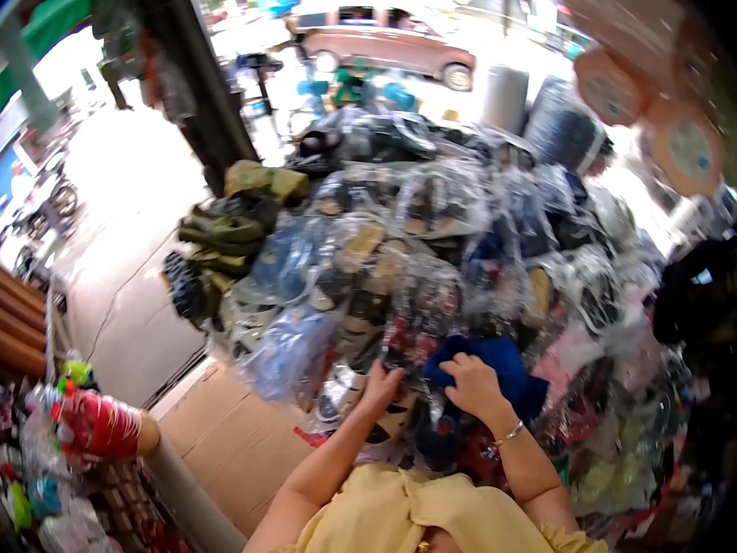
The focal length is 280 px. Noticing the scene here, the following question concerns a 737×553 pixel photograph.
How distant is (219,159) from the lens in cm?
88.2

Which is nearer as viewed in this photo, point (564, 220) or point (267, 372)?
point (267, 372)

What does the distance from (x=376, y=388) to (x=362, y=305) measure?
7.98 inches

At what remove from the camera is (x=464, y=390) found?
1.341 feet

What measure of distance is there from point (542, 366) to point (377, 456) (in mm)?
389

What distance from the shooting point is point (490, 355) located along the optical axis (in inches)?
19.36

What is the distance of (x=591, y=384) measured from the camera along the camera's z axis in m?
0.47

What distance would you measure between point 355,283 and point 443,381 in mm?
275

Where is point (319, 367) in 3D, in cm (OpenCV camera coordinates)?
(-10.5, 19.7, 58.3)

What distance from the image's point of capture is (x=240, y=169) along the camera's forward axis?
2.662ft

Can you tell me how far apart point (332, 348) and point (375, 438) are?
21.1 centimetres

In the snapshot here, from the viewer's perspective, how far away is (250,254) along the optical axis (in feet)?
2.25

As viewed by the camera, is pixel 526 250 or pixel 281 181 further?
pixel 281 181

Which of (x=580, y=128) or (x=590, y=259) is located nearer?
(x=590, y=259)

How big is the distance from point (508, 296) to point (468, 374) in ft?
0.74

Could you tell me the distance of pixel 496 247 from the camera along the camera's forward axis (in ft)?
1.91

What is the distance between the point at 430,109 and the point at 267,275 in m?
1.89

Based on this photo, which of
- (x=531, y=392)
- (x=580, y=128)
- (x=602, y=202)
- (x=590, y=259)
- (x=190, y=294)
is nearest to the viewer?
(x=531, y=392)

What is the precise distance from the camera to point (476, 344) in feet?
1.64

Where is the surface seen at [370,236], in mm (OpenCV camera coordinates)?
(4, -89, 633)

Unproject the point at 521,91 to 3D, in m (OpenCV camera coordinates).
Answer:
(0.917, -1.077, 1.218)

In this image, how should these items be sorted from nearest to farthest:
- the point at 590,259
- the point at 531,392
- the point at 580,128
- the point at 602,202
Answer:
the point at 531,392 → the point at 590,259 → the point at 602,202 → the point at 580,128

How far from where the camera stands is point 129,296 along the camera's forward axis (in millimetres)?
1630
